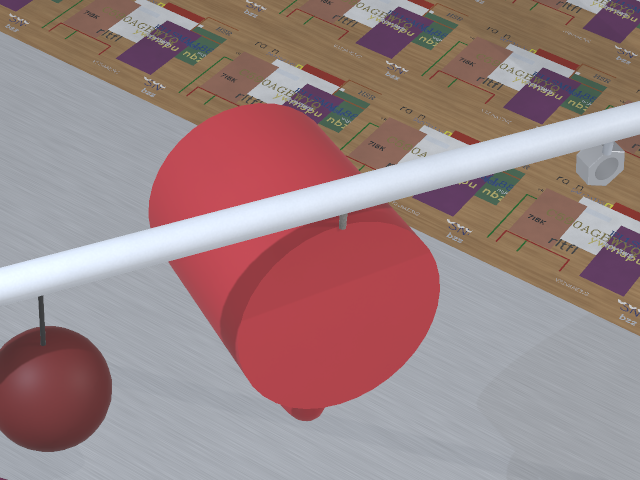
Prompt: how far away is the ball at (52, 389) from the camera in this shot
Answer in cm.
Response: 57.3 cm.

Prompt: Now find how far the ball at (52, 389) is from the spot at (57, 407). Answer in cm.
Response: 0.6 cm.

Prompt: please estimate depth for the mug at (302, 281)
Answer in cm.
Response: 61.5 cm.

Prompt: Going by depth from the camera, is the spot at (57, 407) the nearer one relative to the nut at (599, 164)? Answer yes or no.
Response: Yes.

Prompt: From this vantage point, how far off is the spot at (398, 383), in cm?
Response: 98.6 cm.

Prompt: Find the distance between the spot at (182, 226) and the camera. Answer in cm.
Response: 57.4 cm.

Prompt: I want to know how far the spot at (444, 320) is from the camera. Answer in cm.
Response: 102.7 cm.

